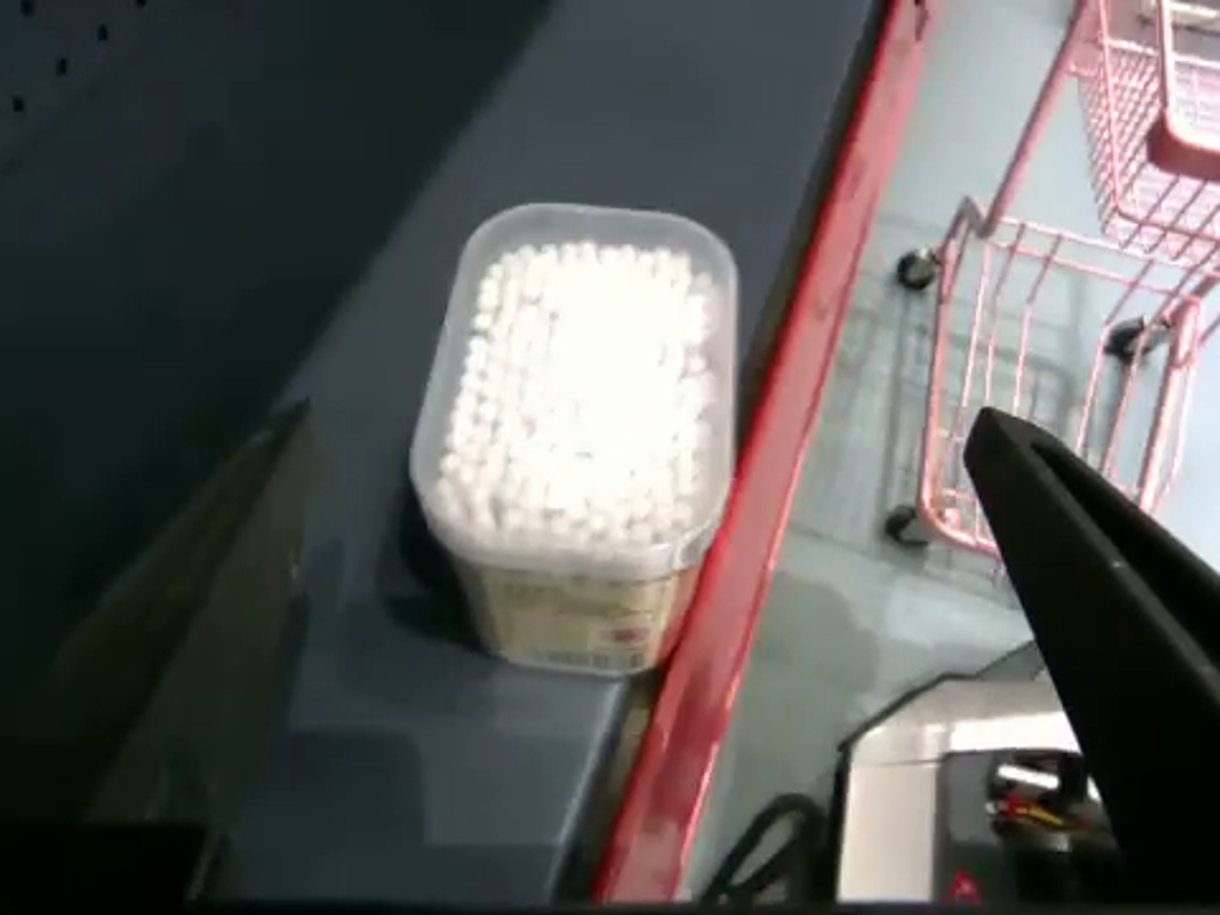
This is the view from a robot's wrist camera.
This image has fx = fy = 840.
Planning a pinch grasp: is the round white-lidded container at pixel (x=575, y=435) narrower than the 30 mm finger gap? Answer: no
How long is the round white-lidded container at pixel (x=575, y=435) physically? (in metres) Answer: 0.111 m
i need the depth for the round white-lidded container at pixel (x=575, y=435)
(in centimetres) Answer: 16.6 cm
